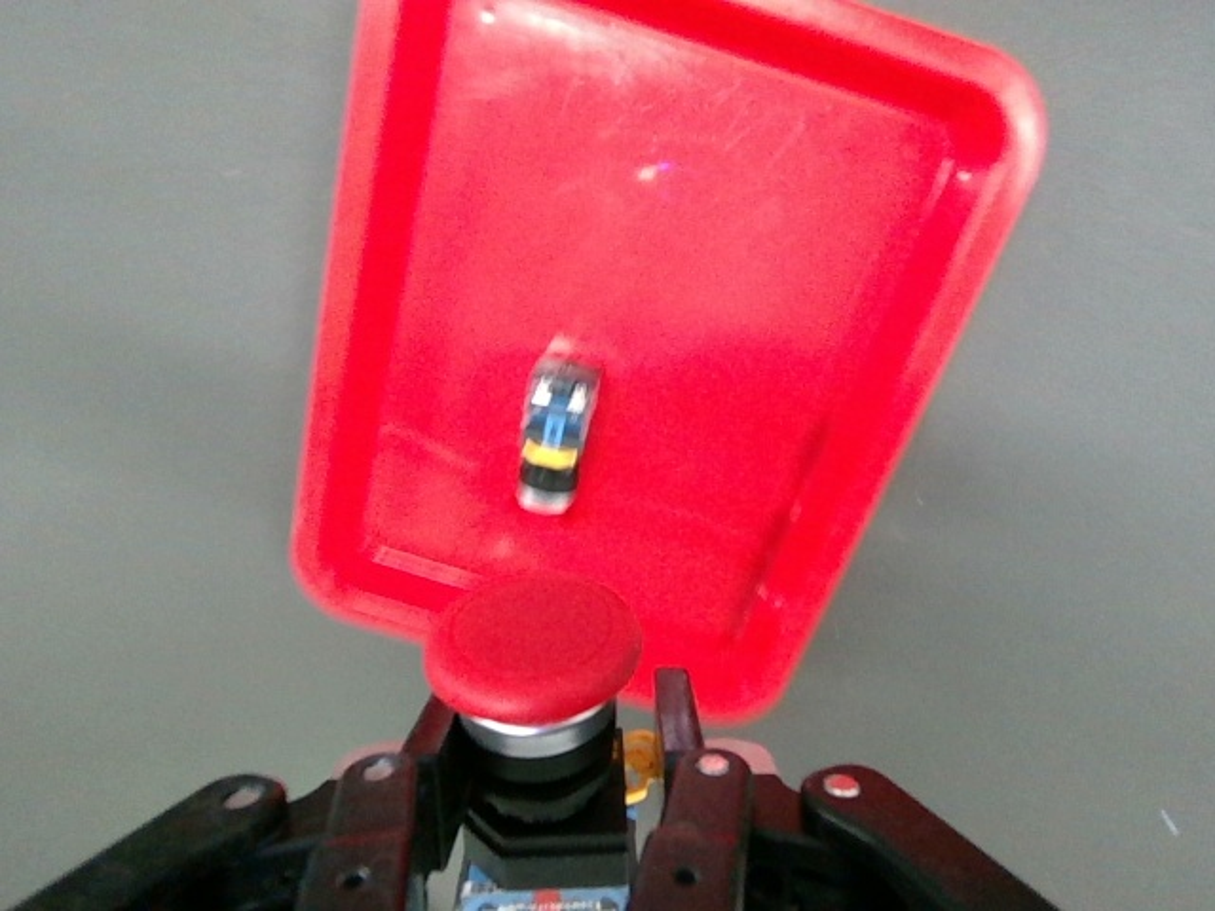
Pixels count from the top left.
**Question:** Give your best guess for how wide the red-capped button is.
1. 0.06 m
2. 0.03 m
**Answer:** 2. 0.03 m

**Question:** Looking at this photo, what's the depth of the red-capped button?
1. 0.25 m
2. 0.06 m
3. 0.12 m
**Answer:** 3. 0.12 m

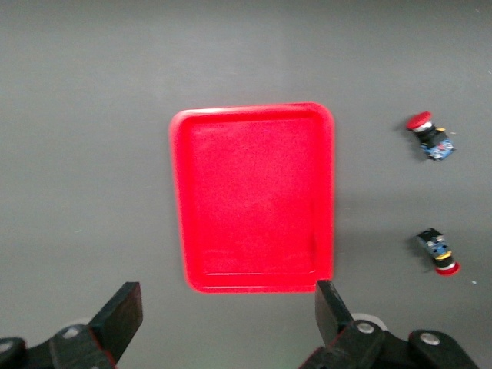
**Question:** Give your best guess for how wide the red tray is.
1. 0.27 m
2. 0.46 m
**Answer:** 1. 0.27 m

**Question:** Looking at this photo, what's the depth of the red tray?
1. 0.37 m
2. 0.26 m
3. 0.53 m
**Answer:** 3. 0.53 m

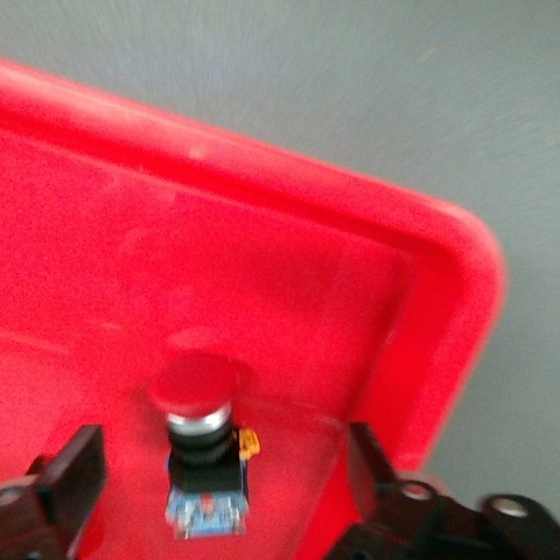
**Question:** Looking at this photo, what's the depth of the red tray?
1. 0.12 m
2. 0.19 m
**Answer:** 2. 0.19 m

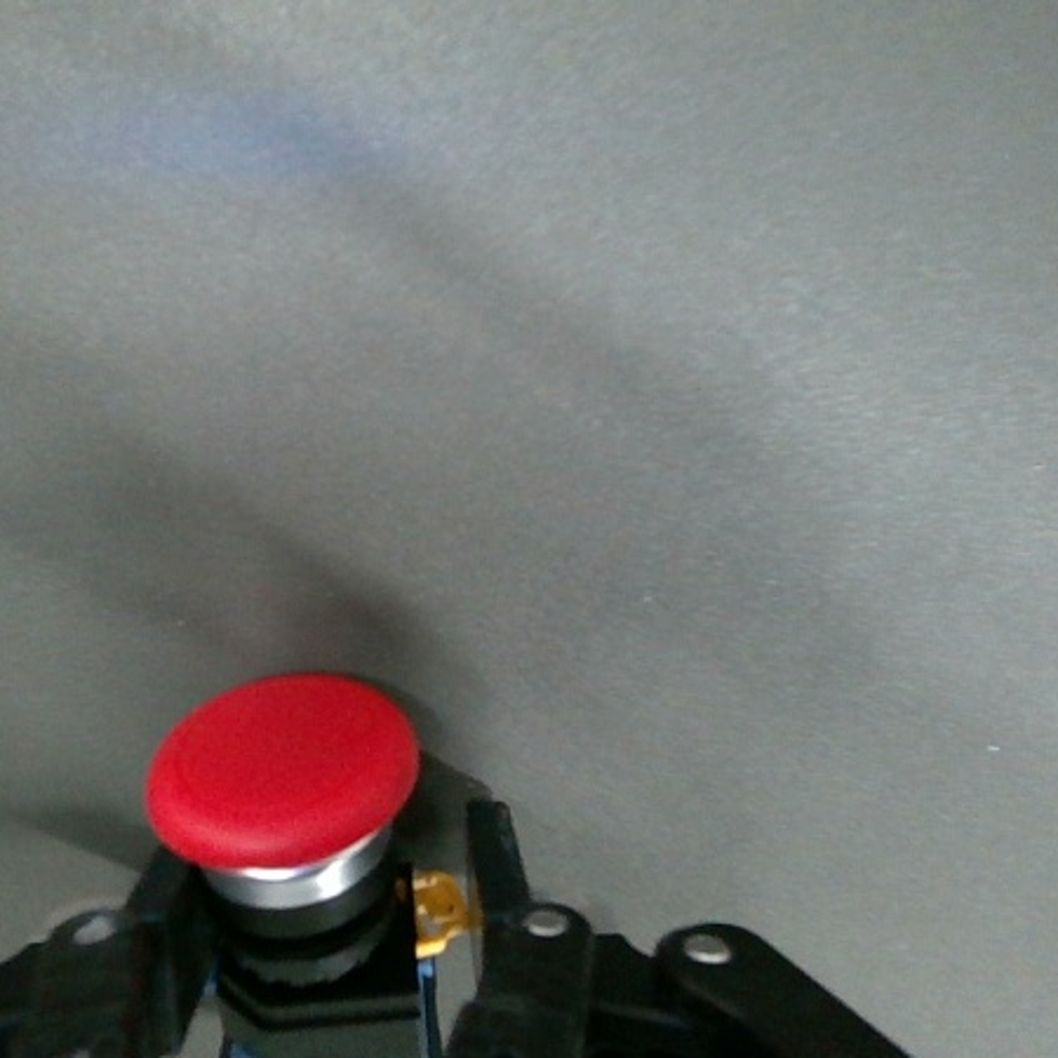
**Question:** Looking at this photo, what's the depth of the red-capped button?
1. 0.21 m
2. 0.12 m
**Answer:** 2. 0.12 m

